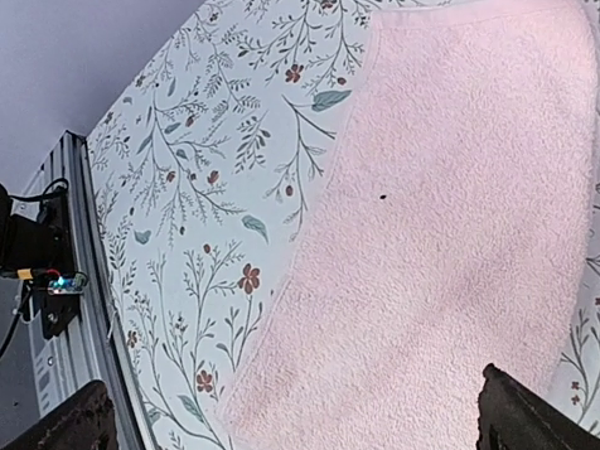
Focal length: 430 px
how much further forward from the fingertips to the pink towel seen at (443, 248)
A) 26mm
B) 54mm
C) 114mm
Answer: C)
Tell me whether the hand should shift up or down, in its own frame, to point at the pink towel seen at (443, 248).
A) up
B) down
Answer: B)
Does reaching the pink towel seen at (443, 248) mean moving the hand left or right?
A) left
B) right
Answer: B)
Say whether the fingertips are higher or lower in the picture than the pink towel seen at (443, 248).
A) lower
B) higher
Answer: A)
